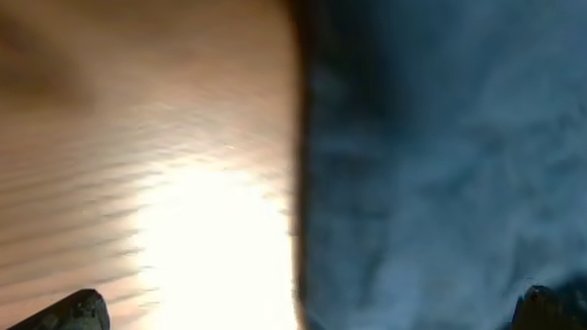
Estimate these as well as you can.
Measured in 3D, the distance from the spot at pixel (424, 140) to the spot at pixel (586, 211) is 5.3 in.
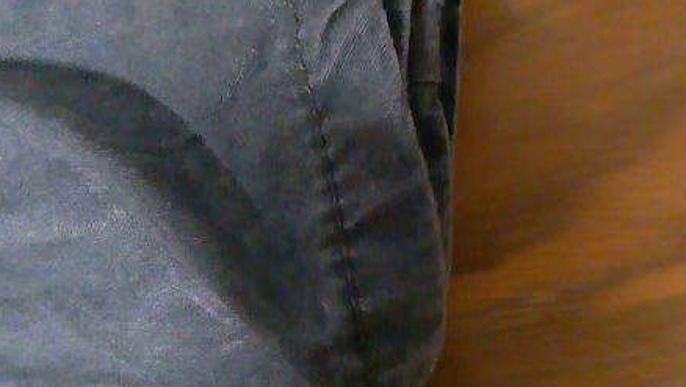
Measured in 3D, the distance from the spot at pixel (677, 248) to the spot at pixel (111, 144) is 4.7 in.
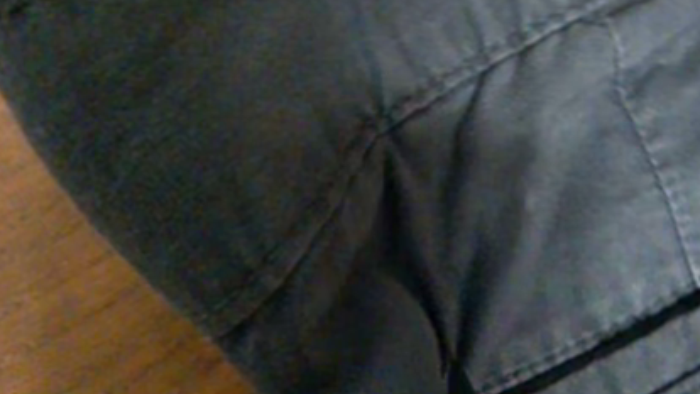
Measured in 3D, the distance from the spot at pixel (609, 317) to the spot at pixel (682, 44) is 2.3 in.
